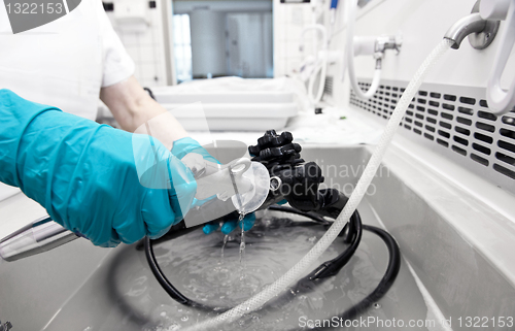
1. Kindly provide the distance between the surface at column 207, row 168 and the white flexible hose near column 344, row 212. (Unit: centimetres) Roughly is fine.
approx. 23 cm
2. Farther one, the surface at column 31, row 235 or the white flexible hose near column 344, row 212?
the white flexible hose near column 344, row 212
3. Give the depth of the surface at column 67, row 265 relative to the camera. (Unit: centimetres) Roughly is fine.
approx. 56 cm
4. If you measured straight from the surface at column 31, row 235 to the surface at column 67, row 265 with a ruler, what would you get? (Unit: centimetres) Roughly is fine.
approx. 20 cm
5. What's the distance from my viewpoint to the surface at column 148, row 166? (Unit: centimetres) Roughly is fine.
approx. 40 cm
